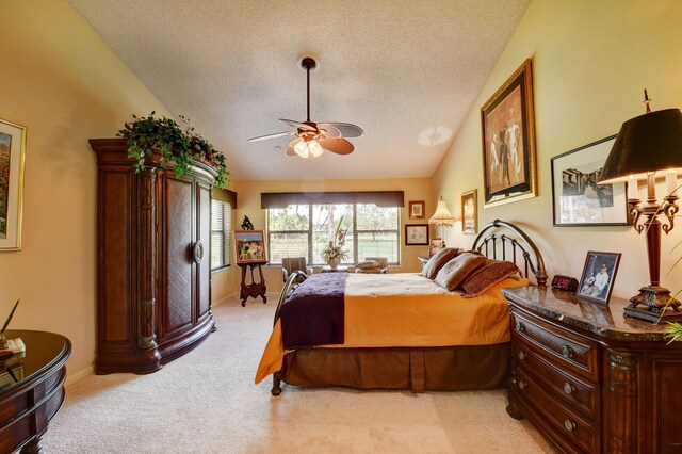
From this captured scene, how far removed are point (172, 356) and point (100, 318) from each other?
0.76 m

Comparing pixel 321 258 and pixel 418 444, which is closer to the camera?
pixel 418 444

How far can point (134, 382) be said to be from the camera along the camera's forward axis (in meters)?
2.49

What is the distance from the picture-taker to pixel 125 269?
2.69 metres

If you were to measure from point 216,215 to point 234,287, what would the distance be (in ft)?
5.12

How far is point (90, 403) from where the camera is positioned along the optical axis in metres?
2.18

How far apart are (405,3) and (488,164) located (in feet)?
6.16

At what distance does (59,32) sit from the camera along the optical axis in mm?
2436

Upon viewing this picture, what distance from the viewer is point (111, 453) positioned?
169 centimetres

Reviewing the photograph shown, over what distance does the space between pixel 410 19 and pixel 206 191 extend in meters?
2.98

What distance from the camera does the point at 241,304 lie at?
4.96 metres

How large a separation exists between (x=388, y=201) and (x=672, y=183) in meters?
4.32

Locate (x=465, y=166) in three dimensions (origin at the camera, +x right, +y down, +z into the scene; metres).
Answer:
(1.78, -0.86, 3.96)

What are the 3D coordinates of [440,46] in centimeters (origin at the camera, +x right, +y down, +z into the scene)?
(103, -186, 285)

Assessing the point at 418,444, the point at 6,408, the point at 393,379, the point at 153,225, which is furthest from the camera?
the point at 153,225

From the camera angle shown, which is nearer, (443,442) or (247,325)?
(443,442)

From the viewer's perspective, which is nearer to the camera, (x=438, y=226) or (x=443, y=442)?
(x=443, y=442)

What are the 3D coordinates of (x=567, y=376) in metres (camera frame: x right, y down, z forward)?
(1.20, 0.79, 1.46)

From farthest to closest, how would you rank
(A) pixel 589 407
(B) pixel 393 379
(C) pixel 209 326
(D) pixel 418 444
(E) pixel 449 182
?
(E) pixel 449 182
(C) pixel 209 326
(B) pixel 393 379
(D) pixel 418 444
(A) pixel 589 407

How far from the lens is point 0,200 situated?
1982mm

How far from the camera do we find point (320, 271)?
5617 mm

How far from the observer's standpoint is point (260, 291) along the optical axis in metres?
5.07

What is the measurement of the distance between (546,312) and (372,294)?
1.25m
